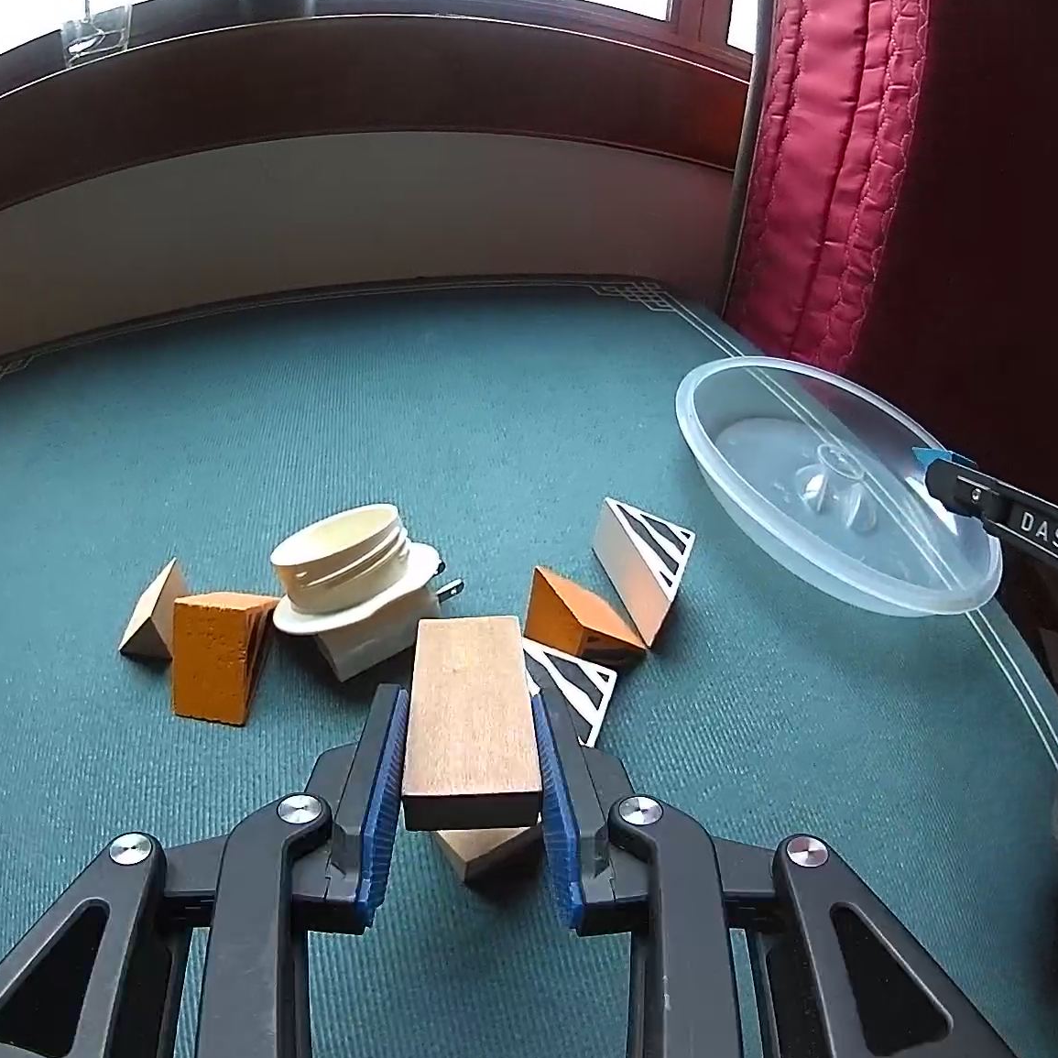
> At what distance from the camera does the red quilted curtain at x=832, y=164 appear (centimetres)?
The camera is 28.7 cm from the red quilted curtain at x=832, y=164.
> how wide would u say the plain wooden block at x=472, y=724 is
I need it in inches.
Somewhere near 1.0 in.
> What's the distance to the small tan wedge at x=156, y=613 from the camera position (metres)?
The small tan wedge at x=156, y=613 sits about 0.185 m away.
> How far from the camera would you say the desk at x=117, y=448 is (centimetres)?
Looks like 29.7 cm.
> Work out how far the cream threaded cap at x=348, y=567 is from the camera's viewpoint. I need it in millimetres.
184 mm from the camera.
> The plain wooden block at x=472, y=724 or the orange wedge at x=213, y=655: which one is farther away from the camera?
The orange wedge is deeper.
